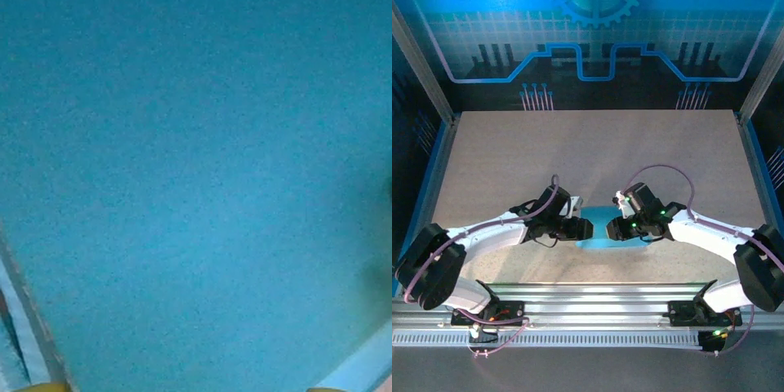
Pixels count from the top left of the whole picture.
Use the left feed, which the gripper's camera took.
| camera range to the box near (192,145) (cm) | 10.8 |
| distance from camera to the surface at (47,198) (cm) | 8.9 |
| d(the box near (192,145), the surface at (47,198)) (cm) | 3.4 |
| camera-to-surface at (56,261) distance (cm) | 8.8 |
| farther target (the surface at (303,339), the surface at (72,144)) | surface at (303,339) |
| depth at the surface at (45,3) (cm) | 9.3 |
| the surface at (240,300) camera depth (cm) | 11.0 |
